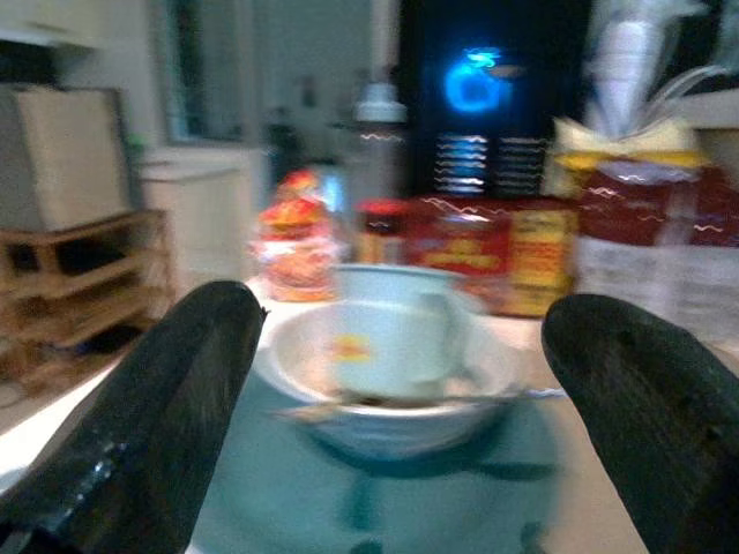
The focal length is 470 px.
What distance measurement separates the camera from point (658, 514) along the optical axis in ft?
0.226

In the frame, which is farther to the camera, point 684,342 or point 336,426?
point 336,426

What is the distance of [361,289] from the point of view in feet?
0.949

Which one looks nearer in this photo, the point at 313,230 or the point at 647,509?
the point at 647,509

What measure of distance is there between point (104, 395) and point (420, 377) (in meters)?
0.228

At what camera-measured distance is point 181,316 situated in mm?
77

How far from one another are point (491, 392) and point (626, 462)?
0.651 feet

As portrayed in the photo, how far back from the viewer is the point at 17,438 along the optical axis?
1.029 feet

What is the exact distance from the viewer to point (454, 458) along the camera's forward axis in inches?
10.96

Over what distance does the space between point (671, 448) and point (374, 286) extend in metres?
0.224

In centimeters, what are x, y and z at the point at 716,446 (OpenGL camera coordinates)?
(4.2, -2.1, -5.8)

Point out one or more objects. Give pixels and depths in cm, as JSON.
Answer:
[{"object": "blue light", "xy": [476, 84], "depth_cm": 65.2}]

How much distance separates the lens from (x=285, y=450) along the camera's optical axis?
0.953 ft

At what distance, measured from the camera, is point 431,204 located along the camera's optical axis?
515 mm

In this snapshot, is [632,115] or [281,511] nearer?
[281,511]

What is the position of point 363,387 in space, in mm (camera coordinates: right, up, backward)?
(-5, -68, -280)

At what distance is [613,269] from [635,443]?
42.8cm

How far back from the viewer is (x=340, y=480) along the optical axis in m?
0.267
